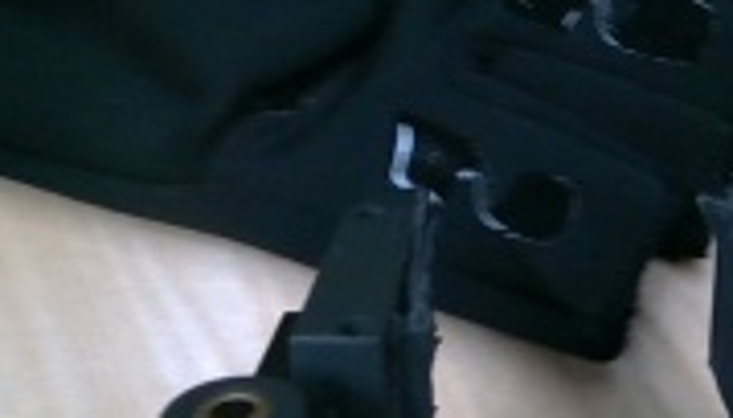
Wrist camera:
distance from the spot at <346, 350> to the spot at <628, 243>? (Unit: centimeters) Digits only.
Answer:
6
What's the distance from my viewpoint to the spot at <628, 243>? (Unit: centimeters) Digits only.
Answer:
12
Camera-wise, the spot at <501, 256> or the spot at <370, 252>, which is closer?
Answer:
spot at <370, 252>
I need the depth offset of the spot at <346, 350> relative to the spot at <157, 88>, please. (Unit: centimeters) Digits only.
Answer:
-7
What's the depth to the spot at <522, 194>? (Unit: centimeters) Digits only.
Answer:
12
